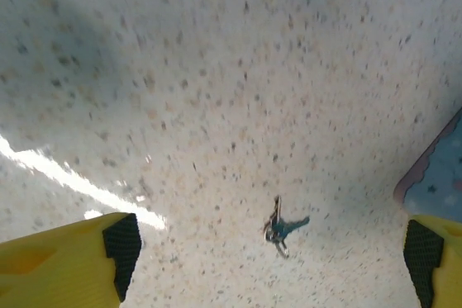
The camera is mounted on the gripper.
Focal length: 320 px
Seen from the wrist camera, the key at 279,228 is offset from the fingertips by 7 mm right.
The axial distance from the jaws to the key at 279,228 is 77 mm.
